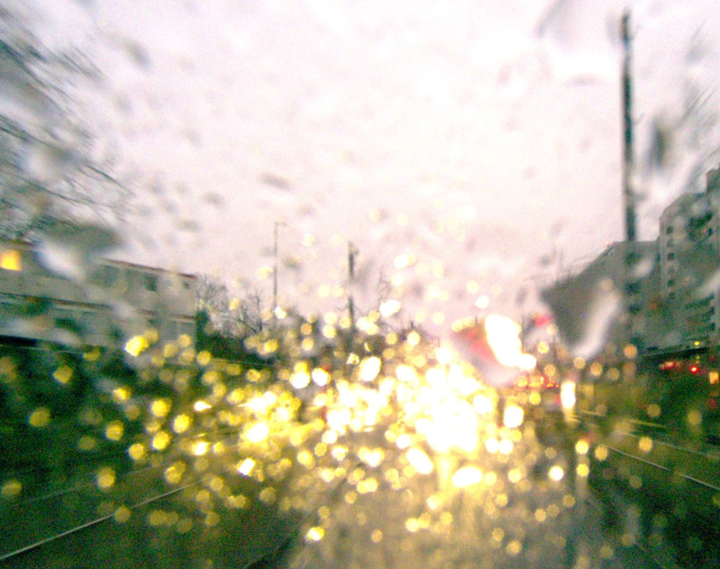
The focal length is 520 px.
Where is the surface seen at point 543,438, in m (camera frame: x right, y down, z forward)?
(3.92, 3.23, 10.26)

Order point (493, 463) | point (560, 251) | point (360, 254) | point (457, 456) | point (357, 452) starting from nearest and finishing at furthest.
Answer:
point (493, 463), point (457, 456), point (357, 452), point (360, 254), point (560, 251)

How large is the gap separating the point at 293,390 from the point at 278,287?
20687mm

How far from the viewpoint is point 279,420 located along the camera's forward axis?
29.1 feet

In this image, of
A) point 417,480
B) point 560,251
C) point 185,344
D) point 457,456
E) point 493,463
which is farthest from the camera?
point 185,344

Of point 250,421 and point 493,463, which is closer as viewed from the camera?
point 250,421

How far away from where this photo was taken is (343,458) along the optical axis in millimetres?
9839

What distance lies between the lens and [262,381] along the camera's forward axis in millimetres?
8022

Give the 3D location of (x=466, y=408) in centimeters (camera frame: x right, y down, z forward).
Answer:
(672, 752, 3078)

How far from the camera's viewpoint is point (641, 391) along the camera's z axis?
6204 millimetres

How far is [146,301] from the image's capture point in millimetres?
34835

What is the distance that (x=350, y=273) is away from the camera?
15877 mm

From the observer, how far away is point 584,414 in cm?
900

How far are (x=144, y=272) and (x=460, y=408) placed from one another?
21.1 meters

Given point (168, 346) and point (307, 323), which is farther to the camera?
point (307, 323)

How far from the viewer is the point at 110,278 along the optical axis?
110 feet

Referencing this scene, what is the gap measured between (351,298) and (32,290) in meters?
21.7

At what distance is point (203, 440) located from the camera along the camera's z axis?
6.04 metres

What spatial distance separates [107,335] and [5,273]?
5597 millimetres

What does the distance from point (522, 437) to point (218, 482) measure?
753 centimetres

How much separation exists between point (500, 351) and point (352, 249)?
143ft

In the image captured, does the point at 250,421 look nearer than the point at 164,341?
Yes

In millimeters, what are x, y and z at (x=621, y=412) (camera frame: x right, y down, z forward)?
(3834, 1816, 6922)
